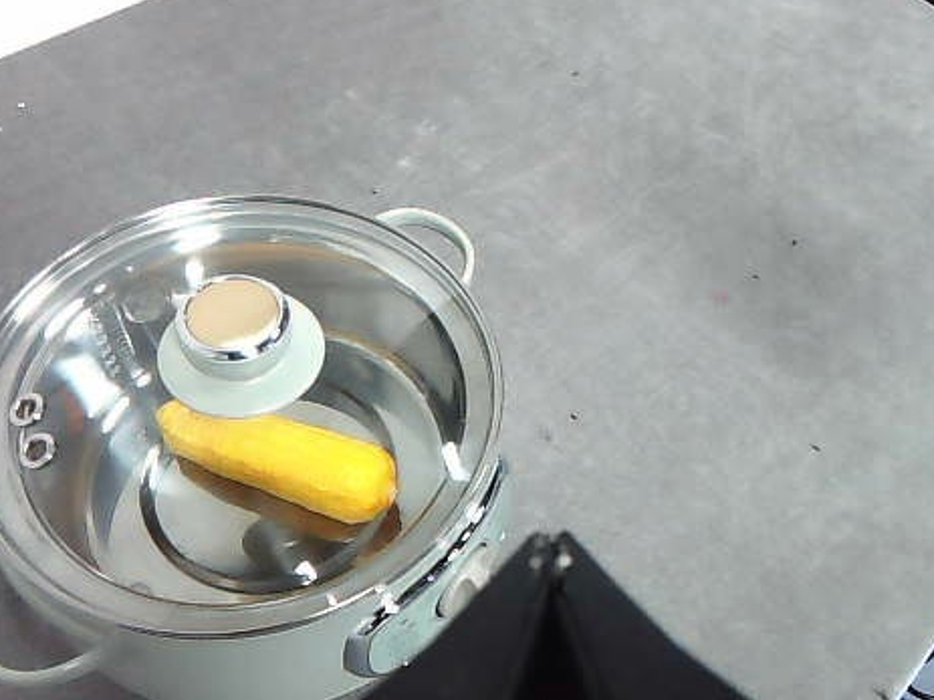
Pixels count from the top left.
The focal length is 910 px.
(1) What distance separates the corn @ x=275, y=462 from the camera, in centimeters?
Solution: 48.3 centimeters.
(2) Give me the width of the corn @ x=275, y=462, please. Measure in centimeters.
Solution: 4.2 centimeters.
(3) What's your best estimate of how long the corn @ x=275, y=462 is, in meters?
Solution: 0.131 meters.
